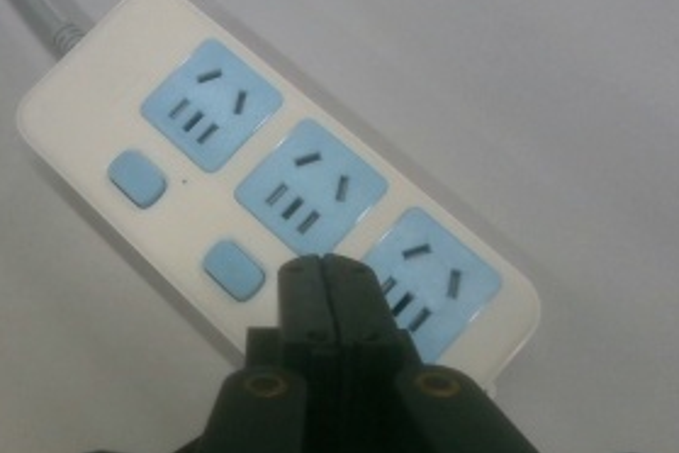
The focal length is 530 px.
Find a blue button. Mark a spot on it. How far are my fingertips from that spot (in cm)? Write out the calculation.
Where the fingertips would meet: at (315, 293), depth ≈ 11.2 cm
Blue button: at (234, 269), depth ≈ 15.6 cm
Ahead = object depth − fingertip depth = 15.6 − 11.2 = 4.4 cm
Right of the fingertips ≈ -2.0 cm
Down from the fingertips ≈ -0.5 cm
Distance = √(ahead² + right² + down²) = √(4.4² + (-2.0)² + (-0.5)²) = 4.9 cm
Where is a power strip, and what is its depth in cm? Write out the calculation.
Location: (234, 183)
Edges: (200, 310), (348, 132)
Size in pixels = √((348 − 200)² + (310 − 132)²) = 231 px
True size ≈ 7.0 cm
Depth = focal length × true size / size in pixels = 530 × 7.0 / 231 = 16.1 cm
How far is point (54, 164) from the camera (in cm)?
16.7
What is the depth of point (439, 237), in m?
0.15
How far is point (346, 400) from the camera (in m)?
0.08
